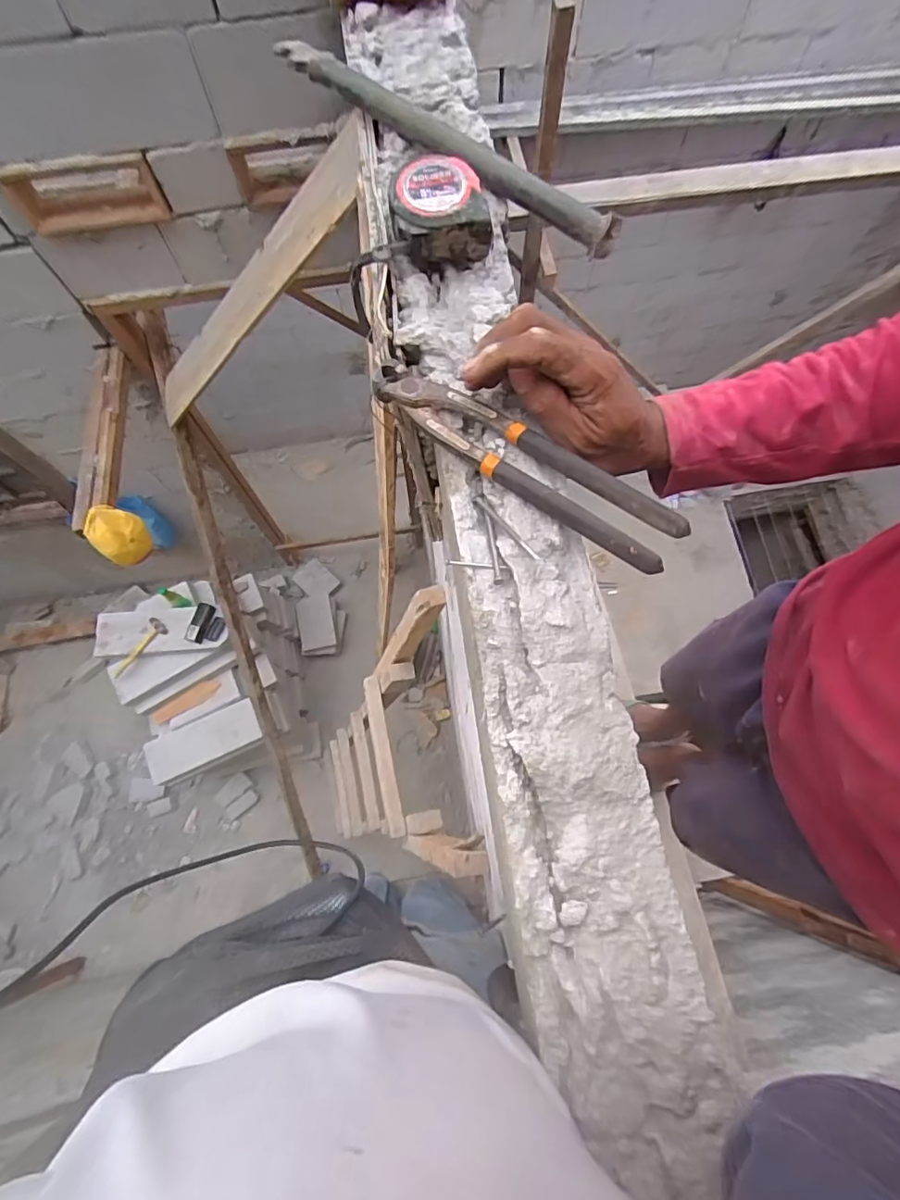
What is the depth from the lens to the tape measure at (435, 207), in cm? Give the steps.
Edges: (431, 154), (431, 274)
Actual span parallel to the image plane ≈ 8.7 cm
Span in the image = 274 - 154 = 120 px
Focal length ≈ 540 px
Distance from the camera = focal length * actual span / span in the image = 540 * 8.7 / 120 = 39.1 cm
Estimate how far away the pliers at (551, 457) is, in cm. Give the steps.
Edges: (373, 387), (662, 562)
Actual span parallel to the image plane ≈ 21.2 cm
Span in the image = sqrt((662 - 373)^2 + (562 - 387)^2) = 338 px
Distance from the camera = focal length * actual span / span in the image = 540 * 21.2 / 338 = 33.9 cm
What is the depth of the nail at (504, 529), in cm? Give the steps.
Edges: (475, 496), (536, 562)
Actual span parallel to the image plane ≈ 5.6 cm
Span in the image = sqrt((536 - 475)^2 + (562 - 496)^2) = 90 px
Distance from the camera = focal length * actual span / span in the image = 540 * 5.6 / 90 = 33.6 cm
